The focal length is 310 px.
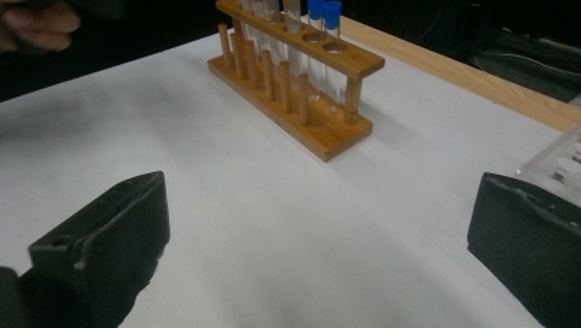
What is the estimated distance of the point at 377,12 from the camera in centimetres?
144.0

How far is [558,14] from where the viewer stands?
1659 millimetres

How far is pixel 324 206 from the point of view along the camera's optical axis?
10.48 inches

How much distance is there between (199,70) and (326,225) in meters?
0.308

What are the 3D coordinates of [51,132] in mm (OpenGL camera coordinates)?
(-275, 36, -350)

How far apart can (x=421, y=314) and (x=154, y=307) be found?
0.591 feet

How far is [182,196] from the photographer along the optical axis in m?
0.279

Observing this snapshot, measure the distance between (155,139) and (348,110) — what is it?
20.9cm

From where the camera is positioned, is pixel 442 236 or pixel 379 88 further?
pixel 379 88

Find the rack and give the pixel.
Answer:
(299,74)

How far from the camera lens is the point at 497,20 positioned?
1604mm

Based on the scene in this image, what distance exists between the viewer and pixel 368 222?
254mm

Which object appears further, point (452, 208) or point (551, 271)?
point (452, 208)

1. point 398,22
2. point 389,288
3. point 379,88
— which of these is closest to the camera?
point 389,288

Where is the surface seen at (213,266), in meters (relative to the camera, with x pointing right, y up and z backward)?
(-0.058, -0.077, -0.230)

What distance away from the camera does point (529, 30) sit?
70.02 inches

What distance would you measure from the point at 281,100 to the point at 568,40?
6.861 ft

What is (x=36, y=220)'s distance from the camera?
0.263 meters
